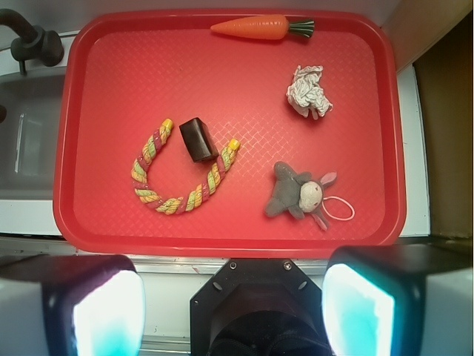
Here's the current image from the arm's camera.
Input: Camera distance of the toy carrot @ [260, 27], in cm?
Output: About 29 centimeters
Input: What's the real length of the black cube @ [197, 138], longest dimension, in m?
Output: About 0.04 meters
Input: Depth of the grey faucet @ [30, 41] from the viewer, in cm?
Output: About 27 centimeters
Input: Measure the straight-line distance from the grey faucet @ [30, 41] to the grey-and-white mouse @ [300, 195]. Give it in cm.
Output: About 37 centimeters
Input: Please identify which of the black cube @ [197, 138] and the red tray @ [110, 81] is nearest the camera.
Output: The black cube
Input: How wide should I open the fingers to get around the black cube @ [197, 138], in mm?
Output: About 26 millimeters
